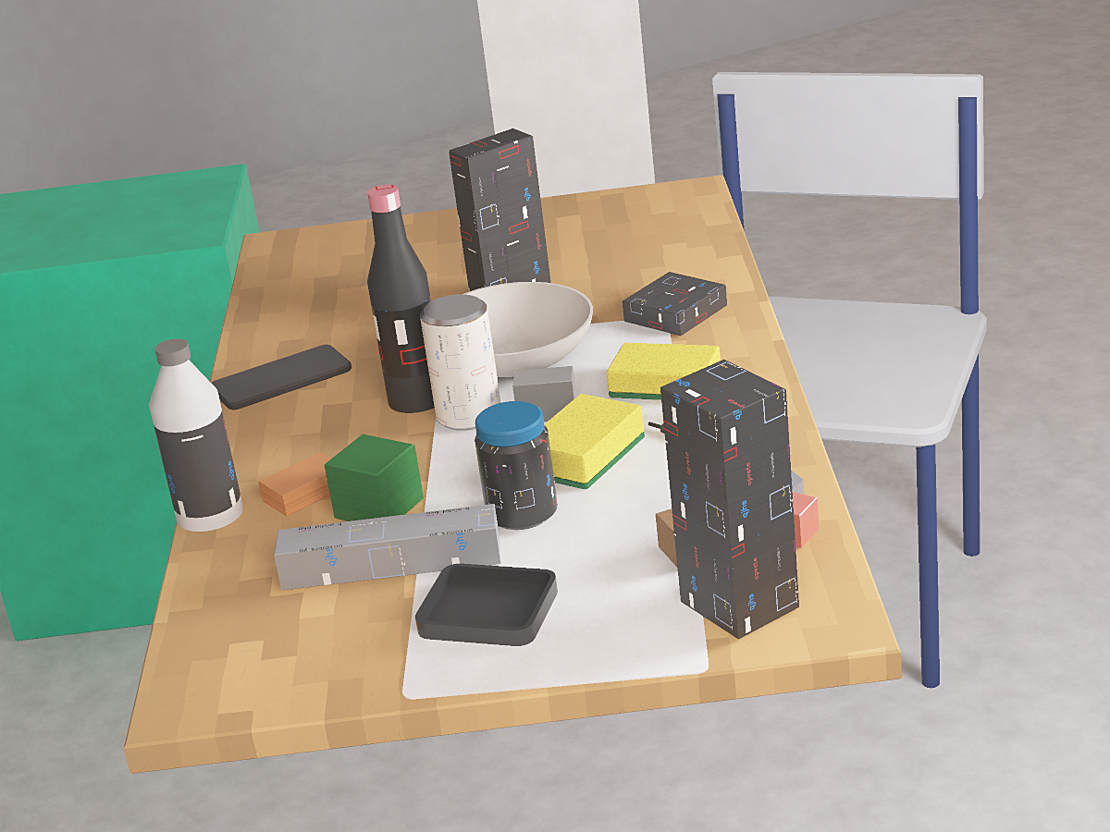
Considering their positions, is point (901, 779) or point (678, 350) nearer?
point (678, 350)

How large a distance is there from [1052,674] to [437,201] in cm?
250.6

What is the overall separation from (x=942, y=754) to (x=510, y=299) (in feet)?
3.770

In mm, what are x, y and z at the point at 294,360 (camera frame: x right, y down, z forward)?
(-282, -61, 2057)

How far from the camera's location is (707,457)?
1464 mm

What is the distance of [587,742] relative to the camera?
2.923m

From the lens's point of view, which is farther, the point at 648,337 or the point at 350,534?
the point at 648,337

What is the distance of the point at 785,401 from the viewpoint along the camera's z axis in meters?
1.463

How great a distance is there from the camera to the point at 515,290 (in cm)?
206.7

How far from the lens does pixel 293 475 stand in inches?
70.87

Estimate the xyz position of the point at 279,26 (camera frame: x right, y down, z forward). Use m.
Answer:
(-0.746, -1.057, 5.157)

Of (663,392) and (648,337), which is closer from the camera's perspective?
(663,392)

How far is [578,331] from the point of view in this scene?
1.943 metres

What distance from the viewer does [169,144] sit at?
203.06 inches

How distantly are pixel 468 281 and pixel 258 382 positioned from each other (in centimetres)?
26.4

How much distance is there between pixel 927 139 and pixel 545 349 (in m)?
1.224

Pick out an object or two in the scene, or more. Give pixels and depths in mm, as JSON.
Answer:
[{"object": "block", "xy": [546, 388], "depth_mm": 1866}, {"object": "bottle", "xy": [193, 442], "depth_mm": 1729}]

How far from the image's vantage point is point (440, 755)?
9.631 feet
